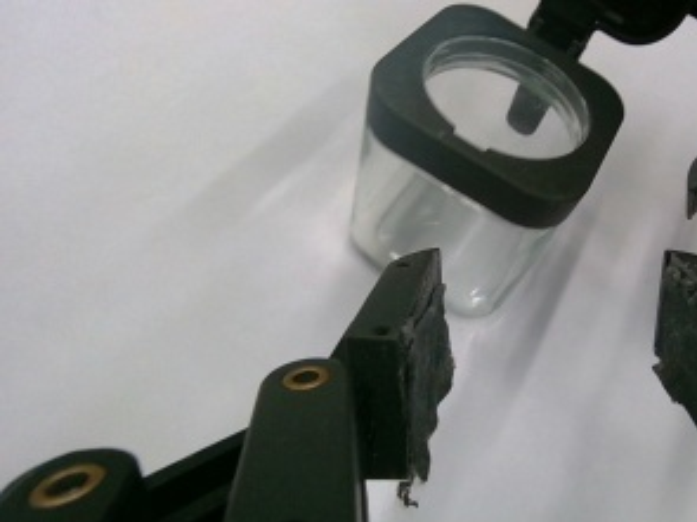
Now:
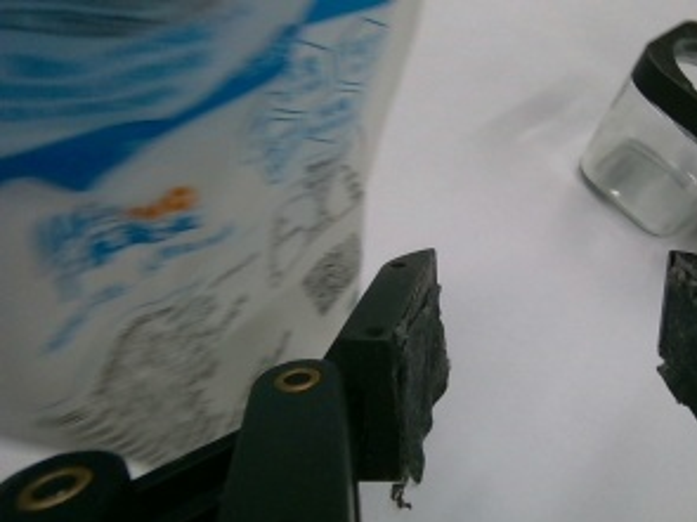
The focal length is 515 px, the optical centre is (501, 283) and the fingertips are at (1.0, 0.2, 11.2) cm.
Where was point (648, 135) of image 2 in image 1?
[429, 190]
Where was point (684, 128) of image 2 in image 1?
[460, 192]
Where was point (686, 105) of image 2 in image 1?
[450, 161]
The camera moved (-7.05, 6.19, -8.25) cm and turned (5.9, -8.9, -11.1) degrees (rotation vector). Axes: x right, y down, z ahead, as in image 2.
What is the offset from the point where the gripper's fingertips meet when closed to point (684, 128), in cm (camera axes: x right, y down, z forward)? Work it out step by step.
In image 1: (460, 192)
Lens distortion: small
With the camera's turn undone = (460, 192) rotated by (-5.9, 8.9, 11.1) degrees = (553, 247)
Disparity in x = 553 − 684 = -131 px
Pixels from centre = 553 − 501 = 52 px
Depth = (focal length × move right − pixels from centre × move ahead) / disparity = (515 × (-7.05) − 52 × (-8.25)) / (-131) = (-3630.75 − (-429)) / (-131) = -3201.75 / (-131) = 24.4 cm
Right of the camera = (x − centre x) × depth / focal length = (684 − 501) × 24.4 / 515 = 8.7 cm
Down from the camera = (y − centre y) × depth / focal length = (128 − 283) × 24.4 / 515 = -7.3 cm
From the fingertips = (right, down, depth) − fingertips = (8.7, -7.3, 24.4) − (1.0, 0.2, 11.2) = (7.7, -7.5, 13.2) cm
If I closed now, would that point be between the fingertips? no
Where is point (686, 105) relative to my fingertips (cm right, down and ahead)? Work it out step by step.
In image 1: (450, 161)
Lens distortion: small
With the camera's turn undone = (450, 161) rotated by (-5.9, 8.9, 11.1) degrees = (549, 216)
Disparity in x = 549 − 686 = -137 px
Pixels from centre = 549 − 501 = 48 px
Depth = (focal length × move right − pixels from centre × move ahead) / disparity = (515 × (-7.05) − 48 × (-8.25)) / (-137) = (-3630.75 − (-396)) / (-137) = -3234.75 / (-137) = 23.6 cm
Right of the camera = (x − centre x) × depth / focal length = (686 − 501) × 23.6 / 515 = 8.5 cm
Down from the camera = (y − centre y) × depth / focal length = (105 − 283) × 23.6 / 515 = -8.2 cm
From the fingertips = (right, down, depth) − fingertips = (8.5, -8.2, 23.6) − (1.0, 0.2, 11.2) = (7.5, -8.4, 12.4) cm
If I closed now, would that point be between the fingertips? no
